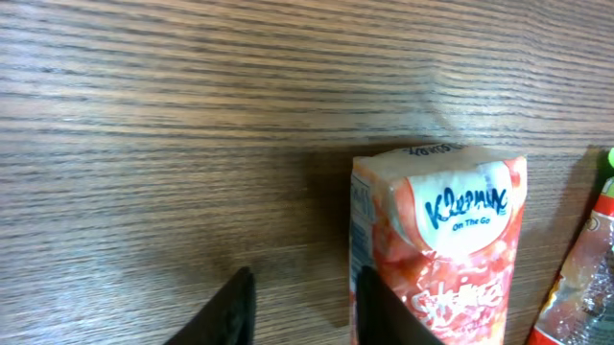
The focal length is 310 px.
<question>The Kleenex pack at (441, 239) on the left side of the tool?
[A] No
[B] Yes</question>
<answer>[A] No</answer>
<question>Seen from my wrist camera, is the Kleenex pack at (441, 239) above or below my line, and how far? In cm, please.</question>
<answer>up by 1.8 cm</answer>
